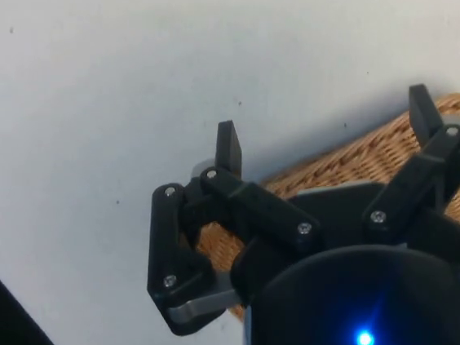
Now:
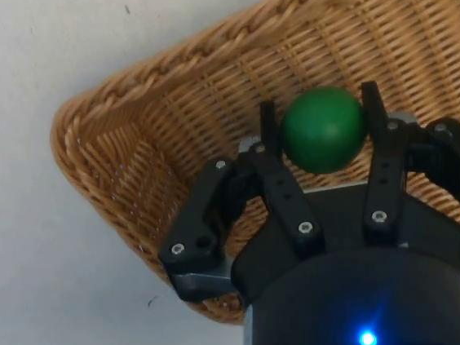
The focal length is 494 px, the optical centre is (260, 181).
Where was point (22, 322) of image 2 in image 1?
[140, 338]
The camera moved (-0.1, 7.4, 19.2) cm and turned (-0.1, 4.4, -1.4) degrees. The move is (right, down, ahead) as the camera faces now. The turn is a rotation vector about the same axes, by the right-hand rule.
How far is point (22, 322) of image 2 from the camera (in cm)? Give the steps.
Same point in image 1: (140, 338)
Lens distortion: small
Corrected for the turn = (140, 338) rotated by (0.1, -4.4, 1.4) degrees = (95, 337)
Parallax in x = 95 - 22 = 73 px
Pixels from centre = 95 - 260 = -165 px
Depth = (focal length × move right - pixels from centre × move ahead) / parallax = (494 × (-0.1) - (-165) × 19.2) / 73 = (-49.4 - (-3168)) / 73 = 3118.6 / 73 = 42.7 cm
